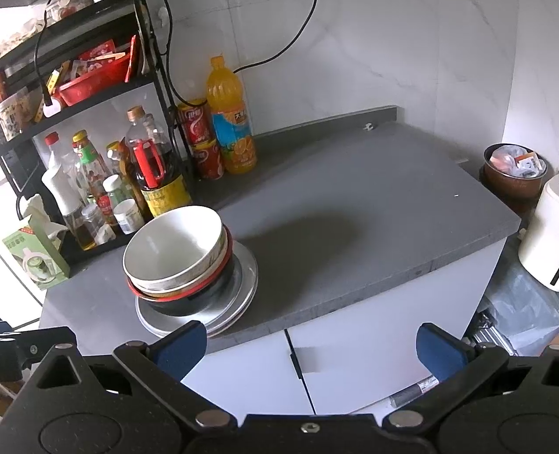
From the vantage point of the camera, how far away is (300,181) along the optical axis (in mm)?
711

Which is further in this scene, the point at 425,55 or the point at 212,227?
the point at 425,55

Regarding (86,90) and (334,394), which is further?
(334,394)

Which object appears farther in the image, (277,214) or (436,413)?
(277,214)

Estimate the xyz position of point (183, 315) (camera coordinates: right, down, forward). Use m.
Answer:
(-0.133, 0.120, 0.421)

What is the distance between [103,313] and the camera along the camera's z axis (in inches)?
20.58

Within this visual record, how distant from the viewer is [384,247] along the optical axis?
52.4 cm

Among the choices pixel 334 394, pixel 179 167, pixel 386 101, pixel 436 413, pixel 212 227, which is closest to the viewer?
pixel 436 413

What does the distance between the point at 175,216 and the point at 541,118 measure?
120.5 cm

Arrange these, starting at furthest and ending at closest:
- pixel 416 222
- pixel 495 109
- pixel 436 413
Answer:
pixel 495 109 → pixel 416 222 → pixel 436 413

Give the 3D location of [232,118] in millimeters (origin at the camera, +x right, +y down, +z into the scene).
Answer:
(-107, -241, 690)

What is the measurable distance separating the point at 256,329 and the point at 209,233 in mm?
158

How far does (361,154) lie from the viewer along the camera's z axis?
0.758 meters

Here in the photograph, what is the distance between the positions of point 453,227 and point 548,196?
12.83 inches

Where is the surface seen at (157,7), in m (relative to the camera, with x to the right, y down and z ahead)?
(-0.277, -0.475, 0.549)

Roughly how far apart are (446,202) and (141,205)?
0.640m

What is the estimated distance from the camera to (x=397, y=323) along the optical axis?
0.594m

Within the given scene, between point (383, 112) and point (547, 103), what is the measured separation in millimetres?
635

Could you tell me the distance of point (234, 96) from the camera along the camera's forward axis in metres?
0.665

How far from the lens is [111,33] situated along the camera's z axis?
54.9 cm

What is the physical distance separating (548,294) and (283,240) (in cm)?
71.1

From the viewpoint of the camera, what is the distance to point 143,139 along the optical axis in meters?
0.574

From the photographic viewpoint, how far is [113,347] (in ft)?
1.512
